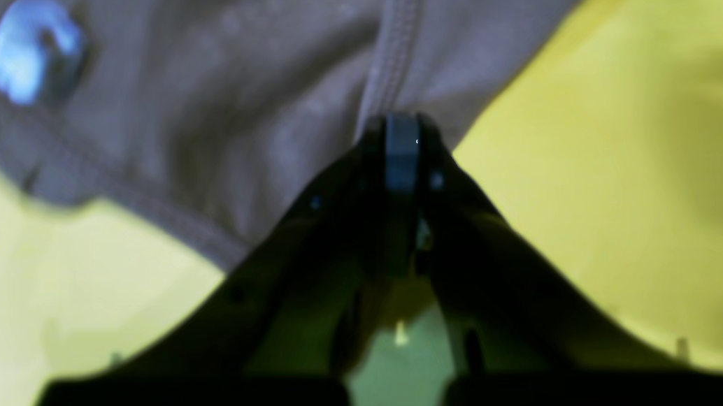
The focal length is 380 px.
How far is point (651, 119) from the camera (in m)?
0.13
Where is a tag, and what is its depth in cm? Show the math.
Location: (33, 50)
Endpoints: (12, 101), (63, 6)
Apparent size = √((63 − 12)² + (101 − 6)²) = 108 px
Real size ≈ 3.7 cm
Distance from the camera = focal length × real size / apparent size = 380 × 3.7 / 108 = 13.0 cm
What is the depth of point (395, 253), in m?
0.10
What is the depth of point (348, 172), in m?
0.10
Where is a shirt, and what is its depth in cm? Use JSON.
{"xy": [231, 61], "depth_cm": 12.7}
